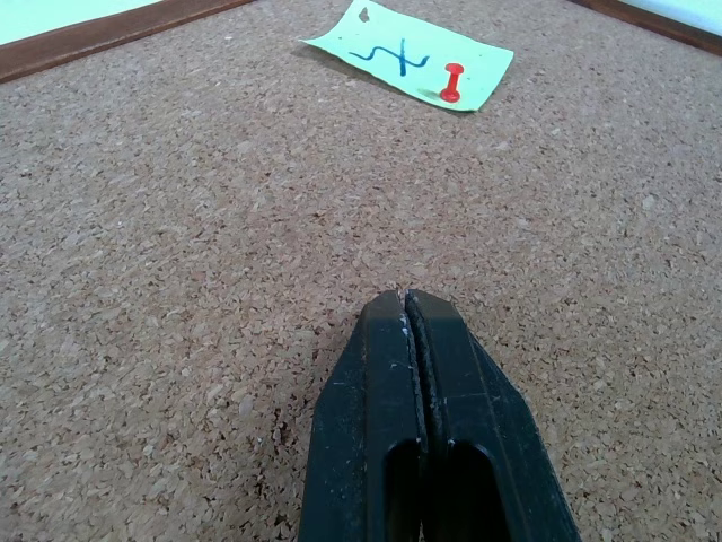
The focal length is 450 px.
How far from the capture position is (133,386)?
92 mm

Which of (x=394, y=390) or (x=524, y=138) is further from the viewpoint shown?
(x=524, y=138)

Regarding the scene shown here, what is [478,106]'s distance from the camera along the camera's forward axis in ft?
0.54

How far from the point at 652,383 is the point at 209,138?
14.0 centimetres

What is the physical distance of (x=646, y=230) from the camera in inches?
5.31

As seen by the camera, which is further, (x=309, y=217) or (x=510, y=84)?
(x=510, y=84)

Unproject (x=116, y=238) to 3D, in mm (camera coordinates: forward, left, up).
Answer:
(113, 62, 9)

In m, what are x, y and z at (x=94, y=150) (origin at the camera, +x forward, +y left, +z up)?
(0.132, 0.079, 0.036)

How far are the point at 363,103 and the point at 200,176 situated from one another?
0.215 ft

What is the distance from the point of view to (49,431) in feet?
0.28

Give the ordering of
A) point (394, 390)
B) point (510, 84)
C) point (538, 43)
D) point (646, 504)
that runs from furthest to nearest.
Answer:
point (538, 43)
point (510, 84)
point (646, 504)
point (394, 390)

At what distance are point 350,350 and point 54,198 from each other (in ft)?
0.31

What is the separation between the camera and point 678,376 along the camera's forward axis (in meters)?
0.11

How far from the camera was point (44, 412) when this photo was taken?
0.09 meters

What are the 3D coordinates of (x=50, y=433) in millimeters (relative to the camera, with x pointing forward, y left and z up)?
(85, 60, -31)

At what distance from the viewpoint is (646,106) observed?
0.587 feet

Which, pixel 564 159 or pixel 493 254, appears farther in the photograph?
pixel 564 159

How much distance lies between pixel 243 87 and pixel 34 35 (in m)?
0.08

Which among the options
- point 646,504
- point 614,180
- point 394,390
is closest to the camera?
point 394,390

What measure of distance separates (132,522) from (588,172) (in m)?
0.16

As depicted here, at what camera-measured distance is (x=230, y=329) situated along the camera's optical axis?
0.333ft

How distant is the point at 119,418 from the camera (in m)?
0.09

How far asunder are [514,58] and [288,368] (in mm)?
170
